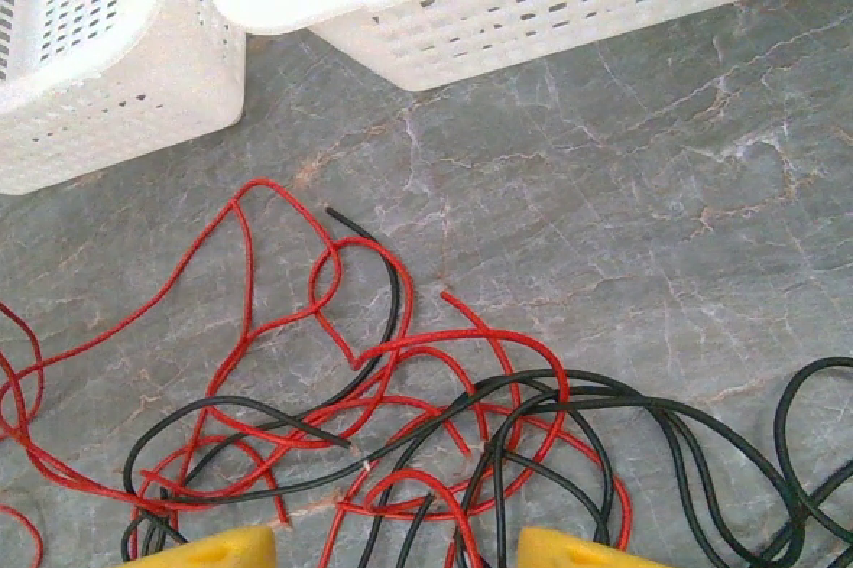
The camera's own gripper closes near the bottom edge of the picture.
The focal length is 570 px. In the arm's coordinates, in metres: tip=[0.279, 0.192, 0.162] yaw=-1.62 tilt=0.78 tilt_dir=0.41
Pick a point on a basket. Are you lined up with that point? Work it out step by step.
Basket: at (51, 93)
Spot straight below the gripper: (547, 507)
Offset right in the picture ≈ -0.167 m
Offset up in the picture ≈ 0.163 m
Picture right, in the arm's axes = (cos(yaw), sin(yaw)) = (cos(-1.62), sin(-1.62)) = (-0.049, -0.999)
Picture up, in the arm's axes = (-sin(yaw), cos(yaw)) = (0.999, -0.049)
Move = offset right × picture right + offset up × picture up = -0.167 × (-0.049, -0.999) + 0.163 × (0.999, -0.049) = (0.171, 0.159) m
New position = tip + move = (0.279, 0.192) + (0.171, 0.159) = (0.450, 0.351) m
Length of the move = √(0.171² + 0.159²) = 0.233 m
Lined up (within 0.02 m)? 0.233 ≥ 0.02, so no
